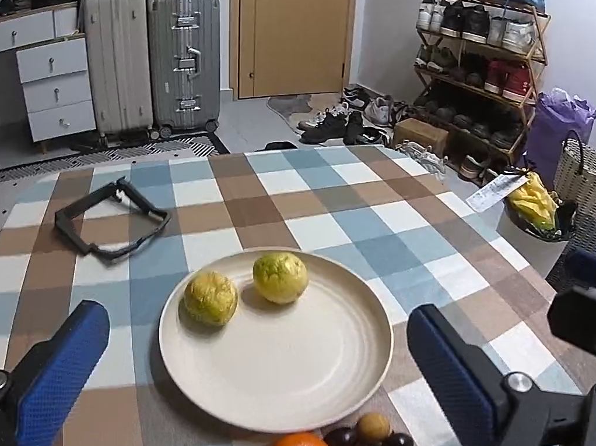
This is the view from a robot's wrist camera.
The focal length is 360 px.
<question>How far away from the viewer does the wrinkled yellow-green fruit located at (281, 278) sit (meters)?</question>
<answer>0.333 m</answer>
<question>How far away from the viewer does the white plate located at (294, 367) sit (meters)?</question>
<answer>0.288 m</answer>
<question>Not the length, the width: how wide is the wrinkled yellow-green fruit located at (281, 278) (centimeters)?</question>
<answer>5.3 cm</answer>
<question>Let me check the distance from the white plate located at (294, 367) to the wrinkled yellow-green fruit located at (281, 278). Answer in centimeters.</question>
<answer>8.6 cm</answer>
